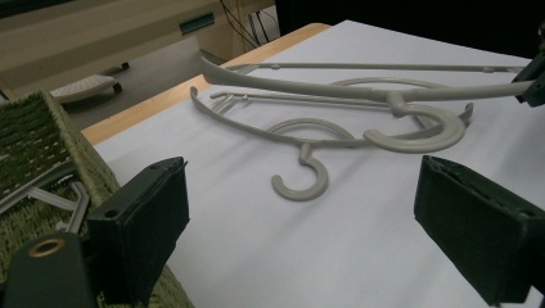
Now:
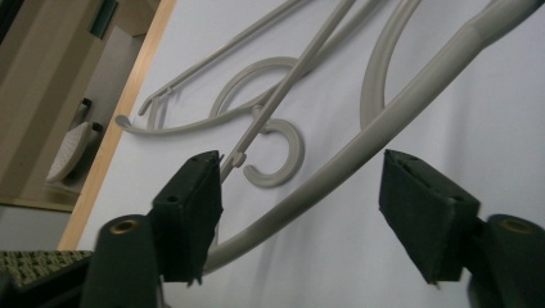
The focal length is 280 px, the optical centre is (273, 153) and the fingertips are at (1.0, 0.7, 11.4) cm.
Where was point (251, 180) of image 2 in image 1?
[274, 185]
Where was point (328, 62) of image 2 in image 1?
[363, 150]
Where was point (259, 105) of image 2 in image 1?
[309, 145]
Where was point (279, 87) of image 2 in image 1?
[328, 143]
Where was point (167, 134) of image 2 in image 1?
[224, 121]
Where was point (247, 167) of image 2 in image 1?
[276, 176]
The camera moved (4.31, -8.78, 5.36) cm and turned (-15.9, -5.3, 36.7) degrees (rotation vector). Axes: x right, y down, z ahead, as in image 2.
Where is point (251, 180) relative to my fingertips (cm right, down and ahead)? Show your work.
Same point in image 1: (274, 185)
Lens distortion: small
Corrected for the turn = (274, 185) rotated by (15.9, 5.3, -36.7) degrees = (293, 97)
Disparity in y = 97 - 180 = -83 px
Pixels from centre = 97 - 153 = -56 px
Depth = (focal length × move down - pixels from centre × move ahead) / disparity = (280 × (-8.78) - (-56) × 5.36) / (-83) = (-2458.4 - (-300.16)) / (-83) = -2158.24 / (-83) = 26.0 cm
Right of the camera = (x - centre x) × depth / focal length = (251 - 273) × 26.0 / 280 = -2.0 cm
Down from the camera = (y - centre y) × depth / focal length = (180 - 153) × 26.0 / 280 = 2.5 cm
From the fingertips = (right, down, depth) - fingertips = (-2.0, 2.5, 26.0) - (1.0, 0.7, 11.4) = (-3.0, 1.8, 14.6) cm
Between the fingers? no
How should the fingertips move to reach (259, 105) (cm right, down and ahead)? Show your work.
Same point in image 1: (309, 145)
Lens distortion: small
Corrected for the turn = (309, 145) rotated by (15.9, 5.3, -36.7) degrees = (299, 39)
Disparity in y = 39 - 105 = -66 px
Pixels from centre = 39 - 153 = -114 px
Depth = (focal length × move down - pixels from centre × move ahead) / disparity = (280 × (-8.78) - (-114) × 5.36) / (-66) = (-2458.4 - (-611.04)) / (-66) = -1847.36 / (-66) = 28.0 cm
Right of the camera = (x - centre x) × depth / focal length = (259 - 273) × 28.0 / 280 = -1.4 cm
Down from the camera = (y - centre y) × depth / focal length = (105 - 153) × 28.0 / 280 = -4.8 cm
From the fingertips = (right, down, depth) - fingertips = (-1.4, -4.8, 28.0) - (1.0, 0.7, 11.4) = (-2.4, -5.5, 16.6) cm
Between the fingers? no
